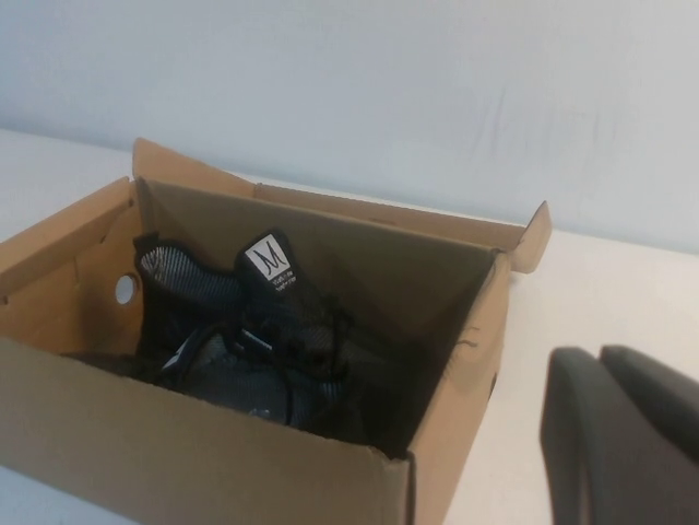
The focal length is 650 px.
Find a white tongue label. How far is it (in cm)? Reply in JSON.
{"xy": [265, 254], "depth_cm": 45.5}
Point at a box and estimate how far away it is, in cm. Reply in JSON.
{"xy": [156, 454], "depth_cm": 34.7}
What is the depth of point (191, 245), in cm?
54.9
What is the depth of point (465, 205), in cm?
78.4
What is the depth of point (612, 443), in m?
0.083
